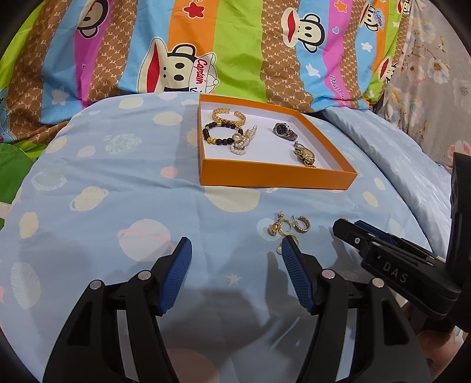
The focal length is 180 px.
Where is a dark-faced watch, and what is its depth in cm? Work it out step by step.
Pixel: (284, 131)
Edges: (274, 125), (297, 138)
Size in the image = √((297 - 274)² + (138 - 125)²) = 26 px
Actual size ≈ 4.4 cm
Distance from the camera = focal length · actual size / size in the image = 180 · 4.4 / 26 = 30.5 cm
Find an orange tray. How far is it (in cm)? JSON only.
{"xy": [277, 174], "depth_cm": 18.4}
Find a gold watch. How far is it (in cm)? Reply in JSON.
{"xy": [305, 155], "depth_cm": 24.3}
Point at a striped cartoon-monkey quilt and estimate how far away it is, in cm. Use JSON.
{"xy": [206, 53], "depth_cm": 38.4}
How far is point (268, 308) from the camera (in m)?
0.11
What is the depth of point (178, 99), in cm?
32.7
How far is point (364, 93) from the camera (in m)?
0.72
